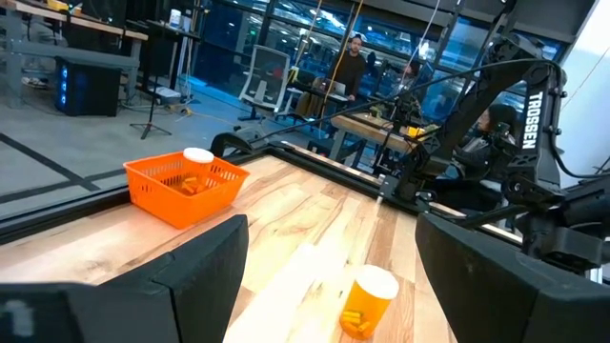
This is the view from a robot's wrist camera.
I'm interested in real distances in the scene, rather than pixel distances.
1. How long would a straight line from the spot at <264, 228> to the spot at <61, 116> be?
3.04 m or so.
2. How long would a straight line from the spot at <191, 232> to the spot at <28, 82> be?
3.71 m or so.
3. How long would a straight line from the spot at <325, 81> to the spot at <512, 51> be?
2.95 m or so.
